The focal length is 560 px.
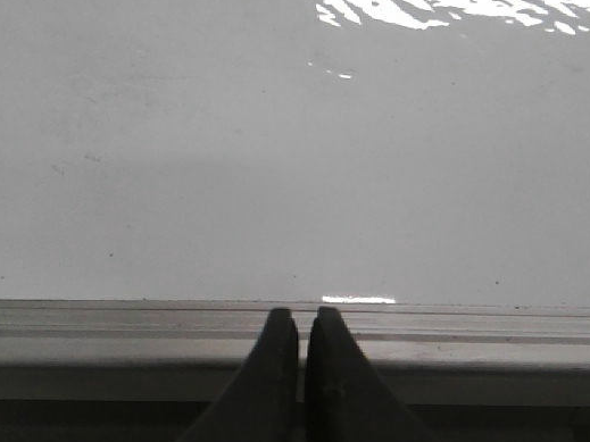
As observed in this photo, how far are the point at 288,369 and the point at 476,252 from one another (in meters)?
0.115

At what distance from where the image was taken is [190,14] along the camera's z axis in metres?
0.195

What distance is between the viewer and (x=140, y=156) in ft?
0.631

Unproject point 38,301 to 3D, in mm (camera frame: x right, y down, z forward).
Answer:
(-84, 26, 189)

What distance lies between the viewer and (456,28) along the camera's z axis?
0.191 m

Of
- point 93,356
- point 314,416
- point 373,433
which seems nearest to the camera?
point 373,433

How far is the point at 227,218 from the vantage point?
7.47 inches

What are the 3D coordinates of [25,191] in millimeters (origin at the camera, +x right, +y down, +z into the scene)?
(-91, -10, 193)

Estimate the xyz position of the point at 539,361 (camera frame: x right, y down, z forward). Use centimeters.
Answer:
(7.6, 4.4, 17.8)

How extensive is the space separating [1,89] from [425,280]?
0.159 meters

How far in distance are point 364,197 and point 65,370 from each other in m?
0.109

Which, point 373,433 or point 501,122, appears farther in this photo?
point 501,122

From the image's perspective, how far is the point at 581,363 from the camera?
6.97 inches

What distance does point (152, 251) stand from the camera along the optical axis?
190 mm

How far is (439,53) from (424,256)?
0.070m

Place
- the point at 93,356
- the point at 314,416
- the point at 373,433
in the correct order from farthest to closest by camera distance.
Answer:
the point at 93,356 → the point at 314,416 → the point at 373,433

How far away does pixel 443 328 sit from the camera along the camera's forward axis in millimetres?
183

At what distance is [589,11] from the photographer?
7.47 inches

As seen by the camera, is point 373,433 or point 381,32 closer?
point 373,433

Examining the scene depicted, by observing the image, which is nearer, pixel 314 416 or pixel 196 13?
pixel 314 416

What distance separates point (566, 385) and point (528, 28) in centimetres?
11.8

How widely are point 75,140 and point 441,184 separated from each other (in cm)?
12.6

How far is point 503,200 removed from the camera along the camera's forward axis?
7.33 inches
